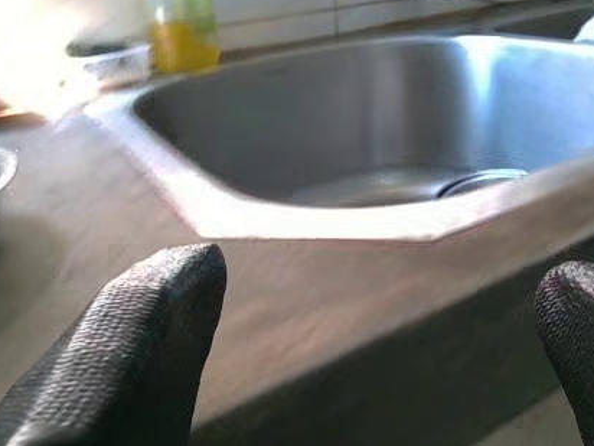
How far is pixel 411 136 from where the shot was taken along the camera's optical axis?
0.736 m

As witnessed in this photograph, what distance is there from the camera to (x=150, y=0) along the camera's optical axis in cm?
61.1

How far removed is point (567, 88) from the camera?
1.936ft

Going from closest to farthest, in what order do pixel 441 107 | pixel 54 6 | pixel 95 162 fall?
1. pixel 95 162
2. pixel 54 6
3. pixel 441 107

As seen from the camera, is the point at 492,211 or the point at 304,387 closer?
the point at 304,387

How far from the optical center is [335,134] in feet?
2.388

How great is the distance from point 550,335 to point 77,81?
1.866ft

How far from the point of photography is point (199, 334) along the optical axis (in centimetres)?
9.3

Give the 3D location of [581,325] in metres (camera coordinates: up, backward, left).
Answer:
(-0.016, -0.086, -0.043)

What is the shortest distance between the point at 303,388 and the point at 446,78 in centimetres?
59.4

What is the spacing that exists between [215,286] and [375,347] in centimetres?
10.3

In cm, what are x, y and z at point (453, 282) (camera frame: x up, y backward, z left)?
(-2.1, -20.6, -5.6)

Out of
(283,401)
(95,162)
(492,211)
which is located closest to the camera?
(283,401)

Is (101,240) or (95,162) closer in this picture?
(101,240)

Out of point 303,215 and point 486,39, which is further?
point 486,39

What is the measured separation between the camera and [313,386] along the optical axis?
0.184 m

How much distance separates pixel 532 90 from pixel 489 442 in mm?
459

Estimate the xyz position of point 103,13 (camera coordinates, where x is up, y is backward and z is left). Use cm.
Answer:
(22.3, -63.9, 20.6)

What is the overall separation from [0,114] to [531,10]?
0.695m

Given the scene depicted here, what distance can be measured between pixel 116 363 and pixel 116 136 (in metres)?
0.392

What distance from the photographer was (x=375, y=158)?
0.749 metres

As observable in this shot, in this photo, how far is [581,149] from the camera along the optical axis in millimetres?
584

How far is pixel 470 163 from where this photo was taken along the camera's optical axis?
0.714 metres
